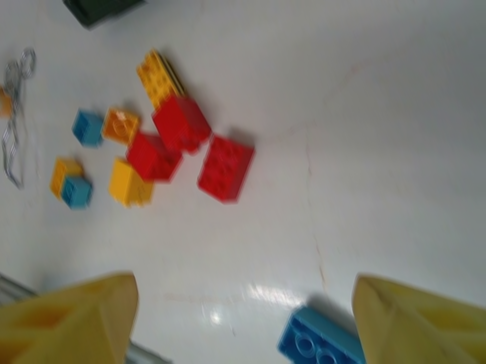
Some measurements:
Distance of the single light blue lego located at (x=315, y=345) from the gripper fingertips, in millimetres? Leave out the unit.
131
